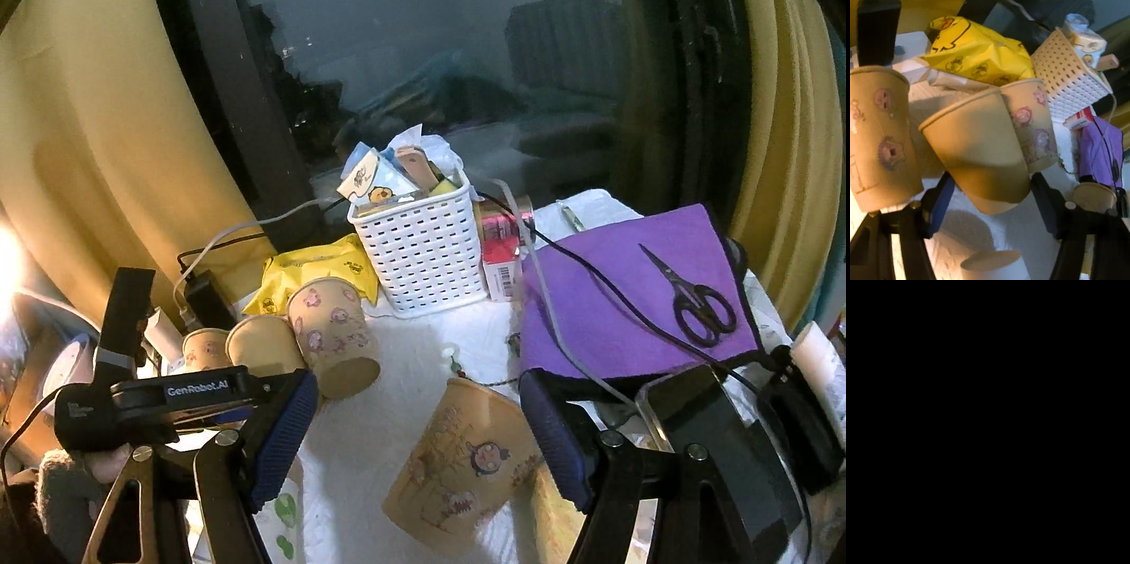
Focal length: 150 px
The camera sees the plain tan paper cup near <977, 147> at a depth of 8.7 centimeters.
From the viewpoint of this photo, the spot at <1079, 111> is 24.0 centimeters away.
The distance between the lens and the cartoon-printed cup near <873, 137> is 6.4 centimeters.
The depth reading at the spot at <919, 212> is 7.1 centimeters.
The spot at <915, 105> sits 14.3 centimeters from the camera.
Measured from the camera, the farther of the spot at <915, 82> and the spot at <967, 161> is the spot at <915, 82>.
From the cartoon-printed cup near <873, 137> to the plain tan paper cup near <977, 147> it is 6.0 centimeters.
